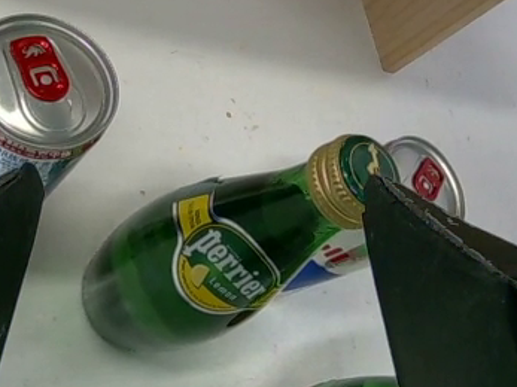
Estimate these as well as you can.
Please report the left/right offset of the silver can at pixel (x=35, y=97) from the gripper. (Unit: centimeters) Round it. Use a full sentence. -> The arm's lateral step to align the jaws with the silver can at pixel (x=35, y=97) is 6 centimetres left.
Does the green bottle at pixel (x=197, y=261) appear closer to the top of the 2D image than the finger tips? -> No.
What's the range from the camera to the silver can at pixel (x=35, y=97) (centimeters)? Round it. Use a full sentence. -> In camera coordinates, the silver can at pixel (x=35, y=97) has a depth of 19 centimetres.
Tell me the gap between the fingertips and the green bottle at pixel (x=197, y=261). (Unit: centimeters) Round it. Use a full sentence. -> The Euclidean distance from the gripper fingertips to the green bottle at pixel (x=197, y=261) is 8 centimetres.
